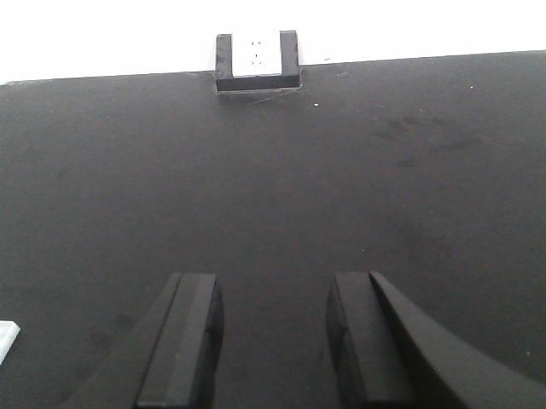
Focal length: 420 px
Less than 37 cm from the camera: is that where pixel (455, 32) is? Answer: no
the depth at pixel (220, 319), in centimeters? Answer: 10.7
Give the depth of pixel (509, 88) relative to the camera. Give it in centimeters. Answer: 68.0
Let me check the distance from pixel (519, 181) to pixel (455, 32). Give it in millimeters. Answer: 373
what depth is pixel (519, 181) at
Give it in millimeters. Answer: 511
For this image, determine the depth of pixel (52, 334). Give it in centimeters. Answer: 39.2
